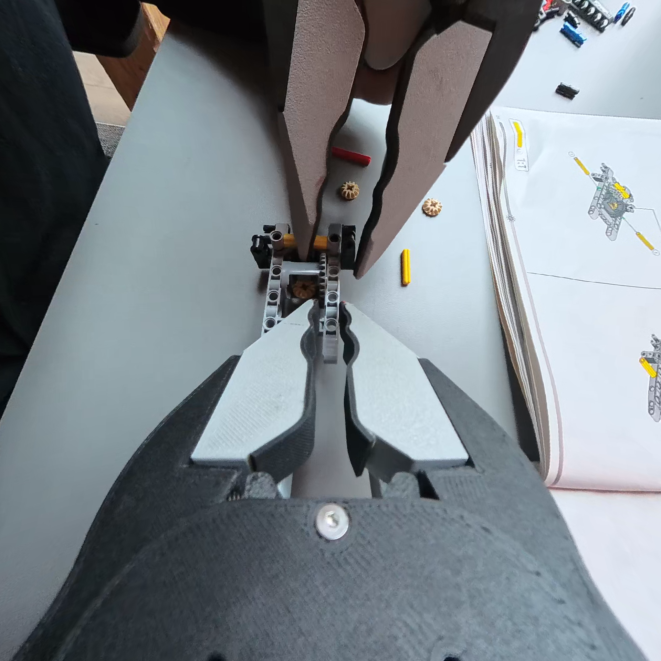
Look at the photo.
Estimate the true distance between the dark gear at (323, 275) and the red axle at (350, 156).
10.6 cm

Report the depth value at the red axle at (350, 156).
19.2 cm

How far is the open instruction booklet at (579, 304) away from the small grey lego assembly at (275, 282)?
18.2 cm

Which of the open instruction booklet at (579, 304) and the surface at (595, 534) is at the front, depth-wise?
the surface at (595, 534)

Between the surface at (561, 327) and the tan gear at (304, 287), how far is it?
14.9 cm

Taking depth into account, what's the distance between the surface at (42, 217) and the surface at (21, 477)?
13.1 cm

Estimate how far from the lens the tan gear at (304, 287) is.
15.1 cm

